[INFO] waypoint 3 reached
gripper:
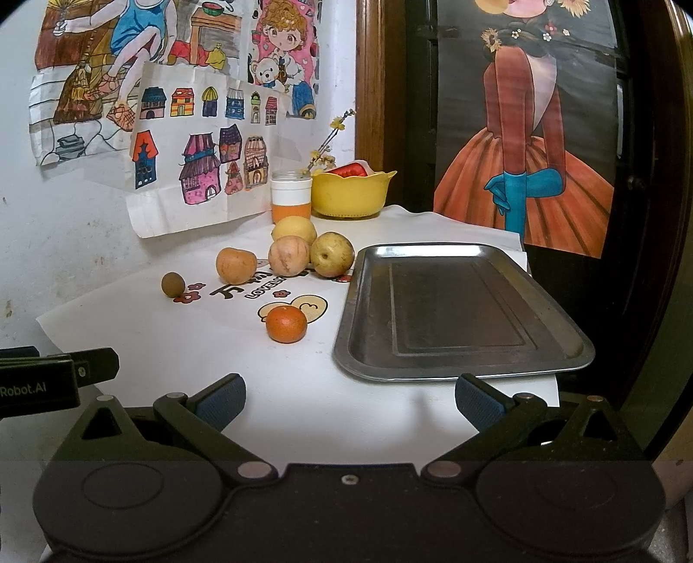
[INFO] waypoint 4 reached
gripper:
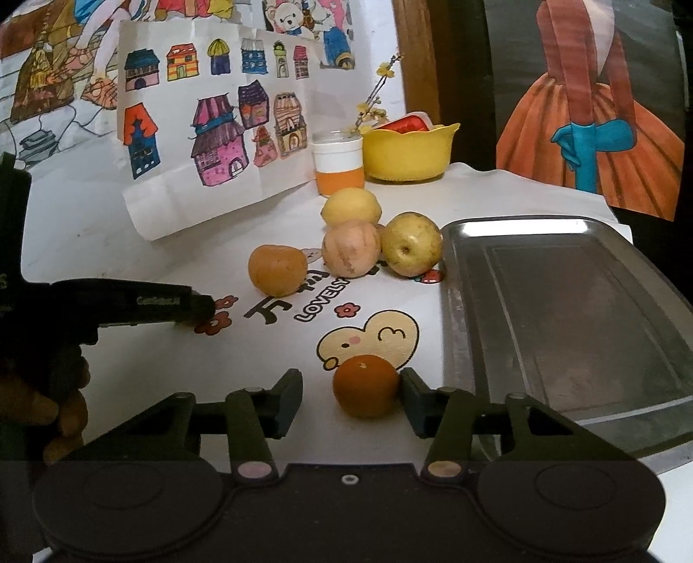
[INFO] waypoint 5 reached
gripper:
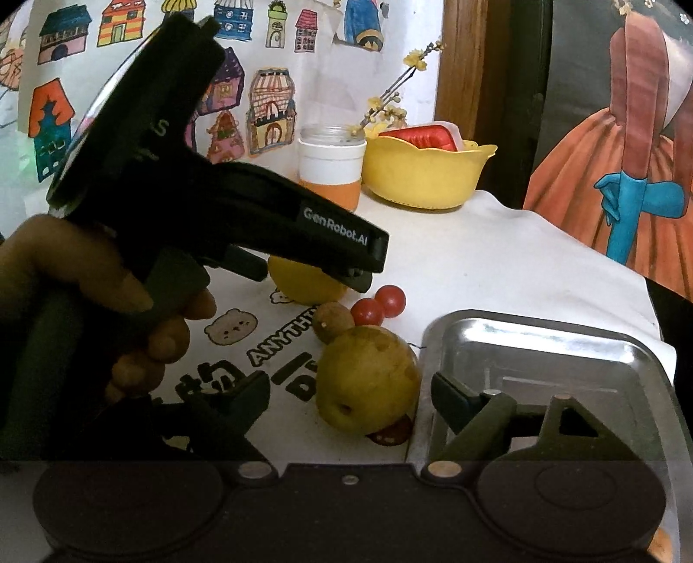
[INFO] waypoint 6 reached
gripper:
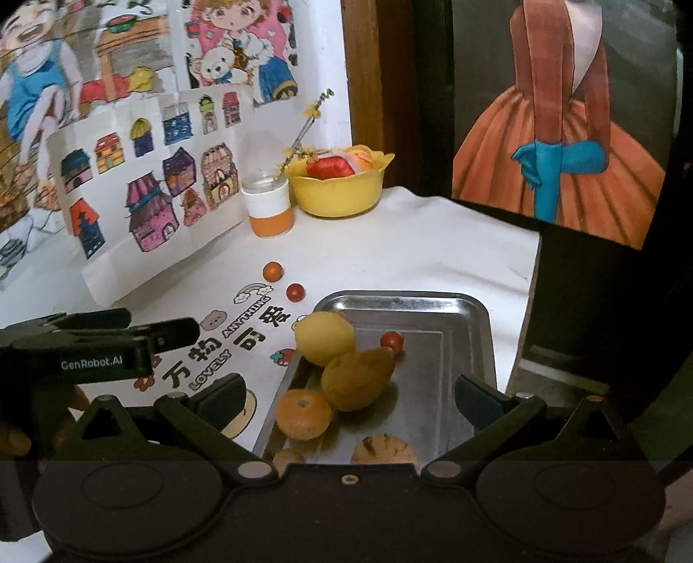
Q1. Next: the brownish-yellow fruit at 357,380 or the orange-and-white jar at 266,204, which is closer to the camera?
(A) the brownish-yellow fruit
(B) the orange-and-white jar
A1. (A)

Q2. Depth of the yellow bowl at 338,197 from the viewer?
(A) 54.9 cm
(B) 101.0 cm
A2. (A)

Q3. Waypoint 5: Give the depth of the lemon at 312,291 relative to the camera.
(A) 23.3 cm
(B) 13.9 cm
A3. (A)

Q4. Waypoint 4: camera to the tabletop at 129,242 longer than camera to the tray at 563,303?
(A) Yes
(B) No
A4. (A)

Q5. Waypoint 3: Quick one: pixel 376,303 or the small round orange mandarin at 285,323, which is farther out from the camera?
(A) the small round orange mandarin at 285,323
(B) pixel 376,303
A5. (B)

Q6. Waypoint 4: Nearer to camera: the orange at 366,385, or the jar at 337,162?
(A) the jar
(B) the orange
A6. (B)

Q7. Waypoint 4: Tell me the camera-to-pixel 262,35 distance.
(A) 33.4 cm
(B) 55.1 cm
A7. (A)

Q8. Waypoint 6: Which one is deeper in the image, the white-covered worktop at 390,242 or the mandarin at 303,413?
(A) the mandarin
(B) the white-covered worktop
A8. (B)

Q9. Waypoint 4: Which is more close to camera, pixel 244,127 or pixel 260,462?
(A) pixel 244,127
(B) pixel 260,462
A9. (B)

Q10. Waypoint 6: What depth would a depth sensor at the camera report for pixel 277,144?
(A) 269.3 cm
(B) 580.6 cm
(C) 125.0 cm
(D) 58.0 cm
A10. (D)

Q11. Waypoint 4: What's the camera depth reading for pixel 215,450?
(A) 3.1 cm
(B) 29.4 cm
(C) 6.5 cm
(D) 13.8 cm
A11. (D)

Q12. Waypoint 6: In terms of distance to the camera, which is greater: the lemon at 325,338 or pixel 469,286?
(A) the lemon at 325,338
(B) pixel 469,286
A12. (B)

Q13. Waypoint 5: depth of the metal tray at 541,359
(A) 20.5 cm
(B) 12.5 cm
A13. (A)

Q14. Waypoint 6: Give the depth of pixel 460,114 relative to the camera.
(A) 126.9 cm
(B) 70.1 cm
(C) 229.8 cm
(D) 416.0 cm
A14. (B)

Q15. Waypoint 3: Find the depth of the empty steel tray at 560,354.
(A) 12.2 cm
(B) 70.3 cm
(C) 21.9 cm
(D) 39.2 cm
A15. (C)

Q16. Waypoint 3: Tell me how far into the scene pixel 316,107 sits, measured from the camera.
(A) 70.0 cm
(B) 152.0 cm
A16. (A)

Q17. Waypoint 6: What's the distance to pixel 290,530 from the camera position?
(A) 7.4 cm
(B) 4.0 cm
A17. (B)

